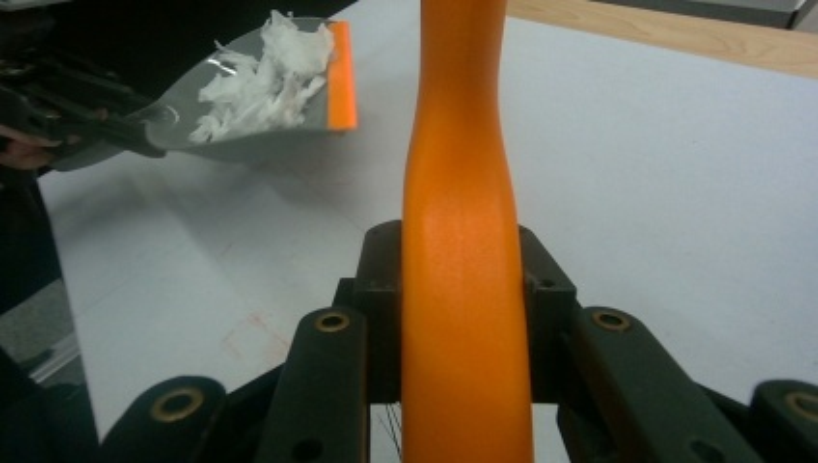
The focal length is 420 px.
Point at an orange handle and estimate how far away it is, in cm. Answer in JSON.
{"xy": [463, 388], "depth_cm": 7.1}
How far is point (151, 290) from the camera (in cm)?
31.1
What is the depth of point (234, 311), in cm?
27.9
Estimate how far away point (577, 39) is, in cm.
39.8
